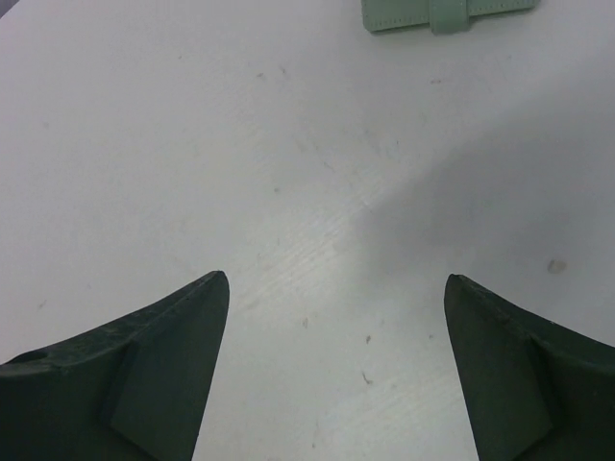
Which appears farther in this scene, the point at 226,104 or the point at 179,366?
the point at 226,104

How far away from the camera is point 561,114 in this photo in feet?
0.805

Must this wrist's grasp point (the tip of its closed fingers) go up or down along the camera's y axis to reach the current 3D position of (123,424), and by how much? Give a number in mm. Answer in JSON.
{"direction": "down", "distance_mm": 18}

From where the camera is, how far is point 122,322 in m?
0.100

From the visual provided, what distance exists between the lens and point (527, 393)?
0.081 meters

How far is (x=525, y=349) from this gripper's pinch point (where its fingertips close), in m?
0.077

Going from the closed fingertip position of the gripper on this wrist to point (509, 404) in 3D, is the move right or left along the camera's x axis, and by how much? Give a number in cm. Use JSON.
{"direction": "right", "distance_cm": 3.5}

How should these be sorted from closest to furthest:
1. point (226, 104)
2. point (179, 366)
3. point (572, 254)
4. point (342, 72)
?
point (179, 366)
point (572, 254)
point (342, 72)
point (226, 104)

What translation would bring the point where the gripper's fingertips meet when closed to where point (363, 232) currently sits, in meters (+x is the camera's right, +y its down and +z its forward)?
(0.029, -0.016, 0.135)

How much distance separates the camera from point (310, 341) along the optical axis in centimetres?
29.9

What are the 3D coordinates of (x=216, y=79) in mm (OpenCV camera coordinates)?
(-65, -109, 305)

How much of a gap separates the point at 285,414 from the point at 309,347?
2.17 inches

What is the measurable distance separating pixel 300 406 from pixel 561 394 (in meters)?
0.261

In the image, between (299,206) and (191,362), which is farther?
(299,206)

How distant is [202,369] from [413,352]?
7.53 inches

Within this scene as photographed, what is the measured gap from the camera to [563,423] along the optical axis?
0.067 m

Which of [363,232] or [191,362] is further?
[363,232]

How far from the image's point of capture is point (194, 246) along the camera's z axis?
0.318 m

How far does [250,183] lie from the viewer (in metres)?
0.303

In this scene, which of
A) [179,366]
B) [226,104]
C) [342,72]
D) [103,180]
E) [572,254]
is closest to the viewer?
[179,366]

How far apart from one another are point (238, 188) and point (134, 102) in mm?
106

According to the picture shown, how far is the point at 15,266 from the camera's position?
14.25 inches

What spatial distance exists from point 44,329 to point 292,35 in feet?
1.005

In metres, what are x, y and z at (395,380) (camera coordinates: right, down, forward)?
(0.061, 0.104, 0.284)

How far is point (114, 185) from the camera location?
0.333 m

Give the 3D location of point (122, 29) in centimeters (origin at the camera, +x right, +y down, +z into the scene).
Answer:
(-13.8, -15.1, 32.3)

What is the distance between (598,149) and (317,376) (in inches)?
9.37
